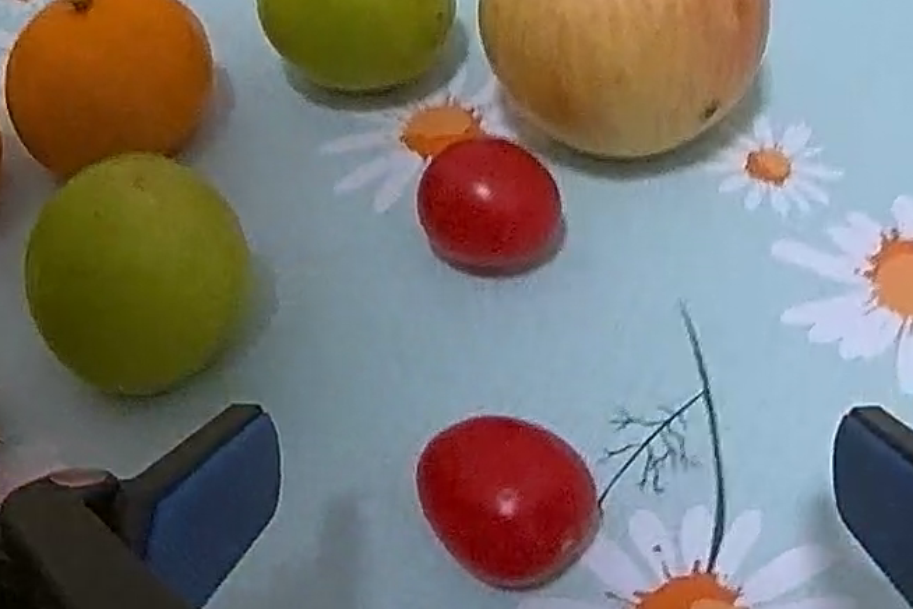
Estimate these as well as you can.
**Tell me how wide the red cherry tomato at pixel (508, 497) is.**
31 mm.

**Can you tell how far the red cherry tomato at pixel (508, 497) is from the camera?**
181 mm.

